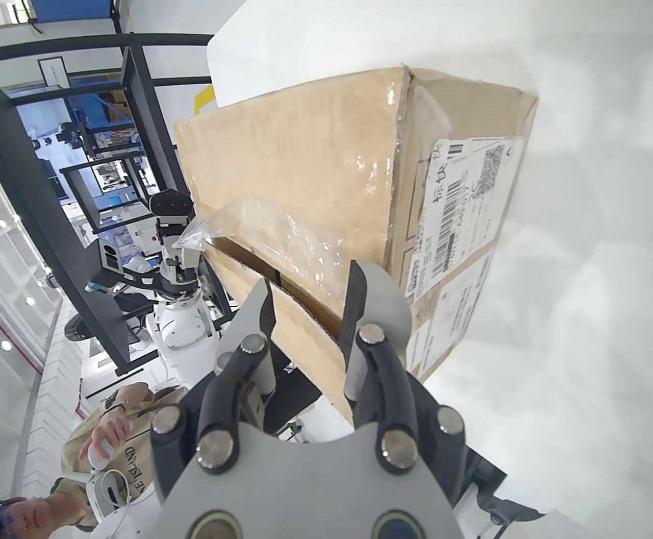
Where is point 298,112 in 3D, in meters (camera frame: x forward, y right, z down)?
(0.113, -0.009, -0.075)

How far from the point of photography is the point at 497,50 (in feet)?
0.50

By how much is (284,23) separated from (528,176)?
0.34m

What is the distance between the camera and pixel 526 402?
0.25m

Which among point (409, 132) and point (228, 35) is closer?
point (409, 132)

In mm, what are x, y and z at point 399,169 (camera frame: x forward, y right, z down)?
(91, 31, -38)

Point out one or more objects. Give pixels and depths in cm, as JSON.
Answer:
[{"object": "white shipping label", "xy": [459, 203], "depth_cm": 13.1}]

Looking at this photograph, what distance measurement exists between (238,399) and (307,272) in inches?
3.62

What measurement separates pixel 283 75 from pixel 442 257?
35.2 centimetres

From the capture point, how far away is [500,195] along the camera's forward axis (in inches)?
6.61

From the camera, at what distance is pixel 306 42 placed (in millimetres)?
278

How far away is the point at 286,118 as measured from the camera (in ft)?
0.40

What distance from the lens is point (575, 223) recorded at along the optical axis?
6.38 inches

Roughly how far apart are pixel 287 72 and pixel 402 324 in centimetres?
38.3

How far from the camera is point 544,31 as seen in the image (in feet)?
0.42

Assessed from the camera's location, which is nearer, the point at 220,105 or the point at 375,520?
the point at 375,520

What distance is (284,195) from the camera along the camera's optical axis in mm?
145

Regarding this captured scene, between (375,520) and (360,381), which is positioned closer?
(375,520)
